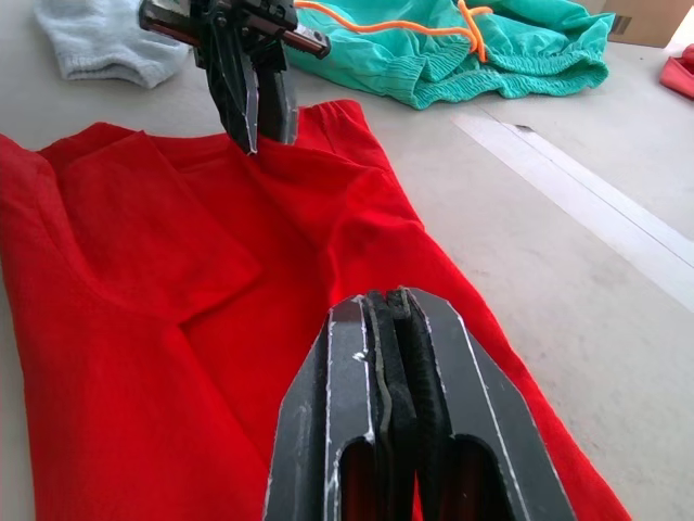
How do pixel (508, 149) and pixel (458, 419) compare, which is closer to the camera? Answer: Pixel (458, 419) is in front.
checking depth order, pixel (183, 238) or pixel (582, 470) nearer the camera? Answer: Pixel (582, 470) is closer to the camera.
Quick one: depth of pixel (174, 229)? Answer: Roughly 206 mm.
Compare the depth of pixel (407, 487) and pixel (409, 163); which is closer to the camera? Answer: Going with pixel (407, 487).
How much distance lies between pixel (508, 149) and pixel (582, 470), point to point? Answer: Close to 219 mm.
